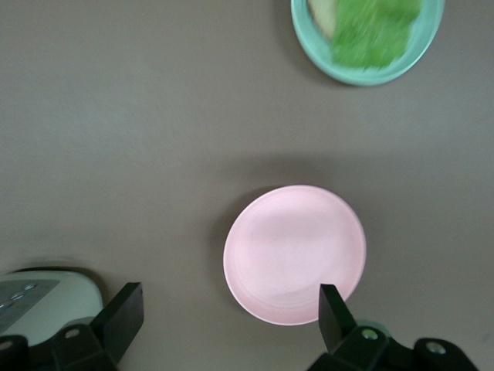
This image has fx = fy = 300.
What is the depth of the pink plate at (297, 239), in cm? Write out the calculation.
True size ≈ 20.0 cm
Opposite edges: (234, 295), (354, 213)
Size in the image = √((354 − 234)² + (295 − 213)²) = 145 px
Depth = focal length × true size / size in the image = 300 × 20.0 / 145 = 41.4 cm
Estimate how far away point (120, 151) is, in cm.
38.3
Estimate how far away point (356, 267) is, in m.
0.425
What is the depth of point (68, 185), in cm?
38.1
